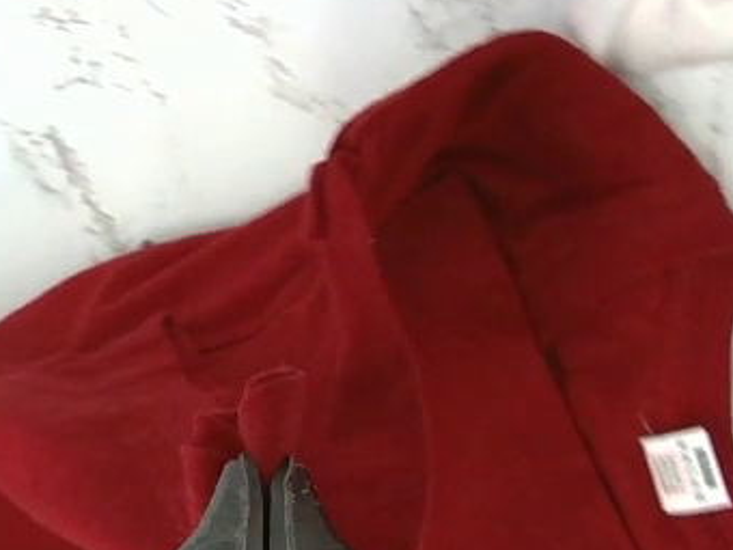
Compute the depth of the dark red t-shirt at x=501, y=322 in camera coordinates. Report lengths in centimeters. about 29.4 cm
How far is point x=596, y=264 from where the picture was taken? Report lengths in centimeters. about 28.5 cm
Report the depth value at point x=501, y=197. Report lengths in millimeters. about 296 mm
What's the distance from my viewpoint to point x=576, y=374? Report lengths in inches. about 11.4 in
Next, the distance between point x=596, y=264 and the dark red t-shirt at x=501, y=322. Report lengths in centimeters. about 3.6 cm
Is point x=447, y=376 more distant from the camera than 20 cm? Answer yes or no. yes
